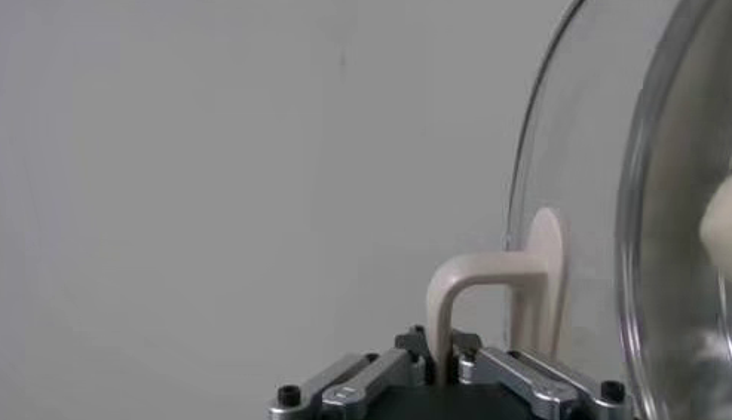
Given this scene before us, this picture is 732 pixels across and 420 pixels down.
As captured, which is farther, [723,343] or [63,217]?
[63,217]

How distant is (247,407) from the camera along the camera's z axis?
56.5 cm

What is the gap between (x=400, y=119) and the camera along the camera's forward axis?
51.7 cm

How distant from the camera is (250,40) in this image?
1.745 feet

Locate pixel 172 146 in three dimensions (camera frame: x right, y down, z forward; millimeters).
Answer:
(-208, -69, 553)

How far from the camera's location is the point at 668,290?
1.012 feet

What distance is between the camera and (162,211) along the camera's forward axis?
561mm

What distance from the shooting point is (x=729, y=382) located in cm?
27.8

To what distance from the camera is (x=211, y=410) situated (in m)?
0.571

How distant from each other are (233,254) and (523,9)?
0.403m

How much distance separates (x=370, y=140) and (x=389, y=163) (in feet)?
0.106

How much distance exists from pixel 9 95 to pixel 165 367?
1.125 feet

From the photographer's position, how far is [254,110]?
0.538m

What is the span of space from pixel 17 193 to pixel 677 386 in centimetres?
67.0

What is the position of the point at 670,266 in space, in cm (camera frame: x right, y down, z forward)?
(20.5, 3.8, 30.8)

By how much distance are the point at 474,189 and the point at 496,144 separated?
5.2 centimetres

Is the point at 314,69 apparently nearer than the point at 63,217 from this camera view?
Yes

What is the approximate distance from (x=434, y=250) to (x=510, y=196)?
0.099 meters

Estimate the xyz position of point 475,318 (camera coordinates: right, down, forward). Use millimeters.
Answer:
(122, 120, 528)

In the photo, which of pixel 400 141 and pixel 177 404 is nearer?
pixel 400 141

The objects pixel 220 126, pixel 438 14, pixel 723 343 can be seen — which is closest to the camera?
pixel 723 343

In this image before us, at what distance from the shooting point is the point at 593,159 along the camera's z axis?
493 millimetres

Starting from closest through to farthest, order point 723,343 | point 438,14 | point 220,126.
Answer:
point 723,343, point 438,14, point 220,126
